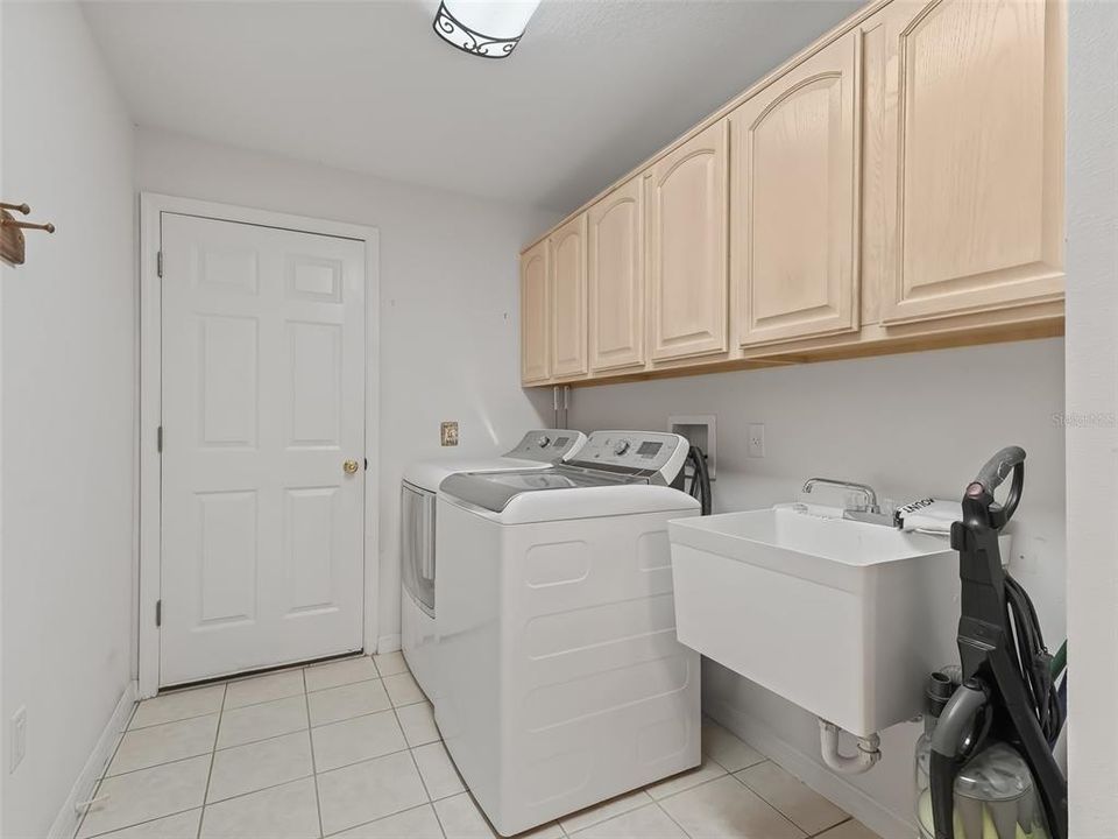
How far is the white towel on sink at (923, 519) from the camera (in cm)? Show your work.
Edges: (894, 511), (960, 519)
Physical size ~ 16.0 cm
Size in the image = sqrt((960 - 894)**2 + (519 - 511)**2) = 66 px
Focal length ~ 560 px
Depth = focal length * physical size / size in the image = 560 * 16.0 / 66 = 135.8 cm
